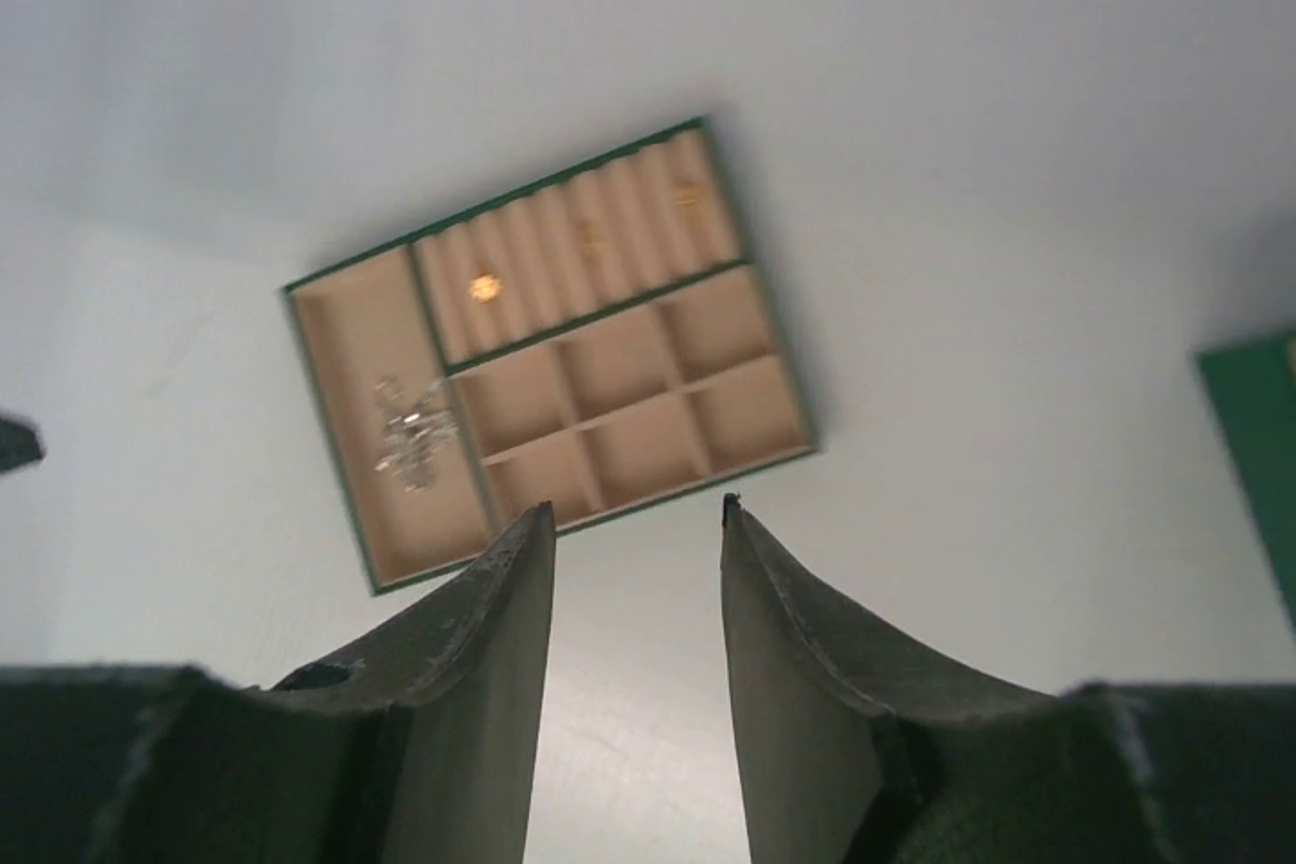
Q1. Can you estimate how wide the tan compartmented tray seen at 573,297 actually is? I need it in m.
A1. It's about 0.151 meters across.

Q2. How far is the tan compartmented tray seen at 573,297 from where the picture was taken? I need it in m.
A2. Its depth is about 0.346 meters.

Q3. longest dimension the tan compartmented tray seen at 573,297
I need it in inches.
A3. around 8.4 inches

